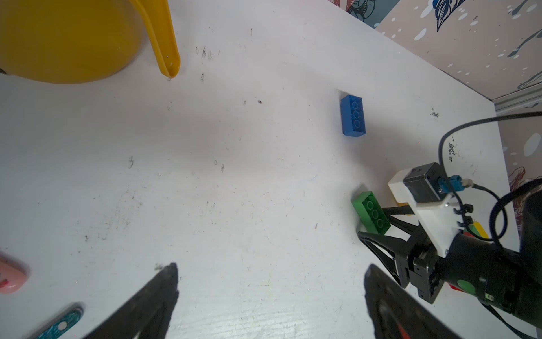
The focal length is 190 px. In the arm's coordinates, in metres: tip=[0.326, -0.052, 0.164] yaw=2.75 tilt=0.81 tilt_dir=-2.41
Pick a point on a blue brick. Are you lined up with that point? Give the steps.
Blue brick: pixel (354, 116)
Spot straight below the gripper: (219, 240)
Error right in the image: about 0.209 m
Error up in the image: about 0.179 m
Image right, in the arm's axes = (cos(yaw), sin(yaw)) = (cos(2.75), sin(2.75)) = (-0.924, 0.382)
Image up, in the arm's axes = (-sin(yaw), cos(yaw)) = (-0.382, -0.924)
Move = error right * image right + error up * image up = 0.209 * (-0.924, 0.382) + 0.179 * (-0.382, -0.924) = (-0.261, -0.086) m
Goal = tip + move = (0.326, -0.052) + (-0.261, -0.086) = (0.065, -0.138) m
Length of the move = sqrt((-0.261)^2 + (-0.086)^2) = 0.275 m
Lined up (within 0.02 m)? 0.275 >= 0.02, so no
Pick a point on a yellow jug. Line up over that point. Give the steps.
Yellow jug: pixel (67, 41)
Spot straight below the gripper: (219, 240)
Error right in the image: about -0.138 m
Error up in the image: about 0.152 m
Image right, in the arm's axes = (cos(yaw), sin(yaw)) = (cos(2.75), sin(2.75)) = (-0.924, 0.382)
Image up, in the arm's axes = (-sin(yaw), cos(yaw)) = (-0.382, -0.924)
Move = error right * image right + error up * image up = -0.138 * (-0.924, 0.382) + 0.152 * (-0.382, -0.924) = (0.069, -0.193) m
Goal = tip + move = (0.326, -0.052) + (0.069, -0.193) = (0.395, -0.245) m
Length of the move = sqrt(0.069^2 + (-0.193)^2) = 0.205 m
Lined up before the move (within 0.02 m)? 0.205 >= 0.02, so no
